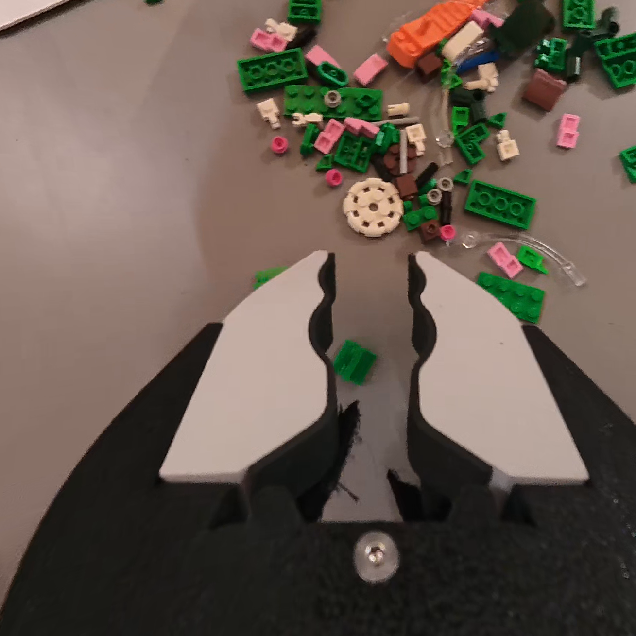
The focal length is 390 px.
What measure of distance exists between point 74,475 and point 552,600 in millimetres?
71

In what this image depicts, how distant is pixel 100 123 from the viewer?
0.653 feet

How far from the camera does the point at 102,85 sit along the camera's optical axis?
0.654 feet

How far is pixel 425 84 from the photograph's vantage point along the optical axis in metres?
0.182

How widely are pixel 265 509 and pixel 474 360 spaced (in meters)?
0.049

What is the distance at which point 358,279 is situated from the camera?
18.5 centimetres

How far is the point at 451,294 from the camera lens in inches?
3.94

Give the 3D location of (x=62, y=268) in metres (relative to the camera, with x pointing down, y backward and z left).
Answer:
(-0.026, -0.200, 0.115)

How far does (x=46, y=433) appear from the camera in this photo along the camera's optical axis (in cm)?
20.0

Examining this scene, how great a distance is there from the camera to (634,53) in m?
0.164

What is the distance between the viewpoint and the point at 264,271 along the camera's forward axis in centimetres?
18.6

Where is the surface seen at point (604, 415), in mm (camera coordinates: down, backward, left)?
(18, -67, -54)

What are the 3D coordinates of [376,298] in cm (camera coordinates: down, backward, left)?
(-1.1, -18.4, -3.1)

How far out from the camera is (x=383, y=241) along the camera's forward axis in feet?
0.603

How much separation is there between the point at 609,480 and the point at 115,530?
0.074 metres
